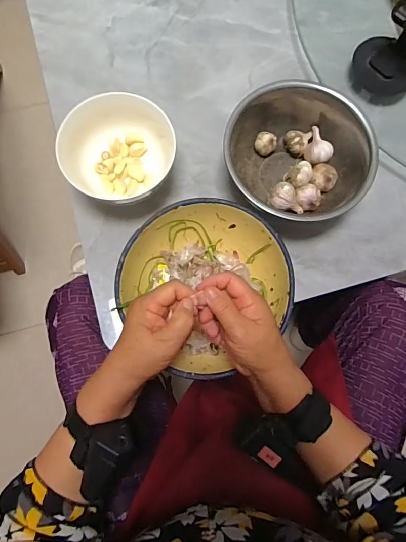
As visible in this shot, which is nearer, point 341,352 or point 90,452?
point 90,452

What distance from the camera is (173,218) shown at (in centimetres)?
43.8

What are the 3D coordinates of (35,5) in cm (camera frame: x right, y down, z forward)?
(-25.8, -41.0, 56.9)

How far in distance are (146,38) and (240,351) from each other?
499mm

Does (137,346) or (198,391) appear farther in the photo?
(198,391)

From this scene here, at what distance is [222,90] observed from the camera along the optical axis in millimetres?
544

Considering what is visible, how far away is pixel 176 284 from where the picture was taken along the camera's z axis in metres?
0.344

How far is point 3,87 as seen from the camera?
107.4 centimetres

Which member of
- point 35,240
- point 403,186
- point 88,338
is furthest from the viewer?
point 35,240

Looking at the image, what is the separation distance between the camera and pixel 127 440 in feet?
1.009

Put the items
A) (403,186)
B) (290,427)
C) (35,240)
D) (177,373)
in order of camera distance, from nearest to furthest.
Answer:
1. (290,427)
2. (177,373)
3. (403,186)
4. (35,240)

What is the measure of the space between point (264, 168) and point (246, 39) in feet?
0.700

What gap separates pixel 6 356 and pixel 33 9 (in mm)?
772

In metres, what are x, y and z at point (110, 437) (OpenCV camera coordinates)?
(-0.079, 0.141, 0.312)

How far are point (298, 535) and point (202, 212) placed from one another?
12.73 inches

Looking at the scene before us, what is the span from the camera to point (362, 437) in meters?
0.354

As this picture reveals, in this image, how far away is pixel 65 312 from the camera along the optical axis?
1.564 feet

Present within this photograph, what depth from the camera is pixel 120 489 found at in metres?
0.442

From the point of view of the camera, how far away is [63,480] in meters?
0.339

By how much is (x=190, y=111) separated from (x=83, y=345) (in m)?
0.357

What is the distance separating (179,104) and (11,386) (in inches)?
32.02

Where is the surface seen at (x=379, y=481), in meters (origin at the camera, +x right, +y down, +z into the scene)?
(0.162, 0.193, 0.338)

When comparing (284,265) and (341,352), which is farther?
(341,352)
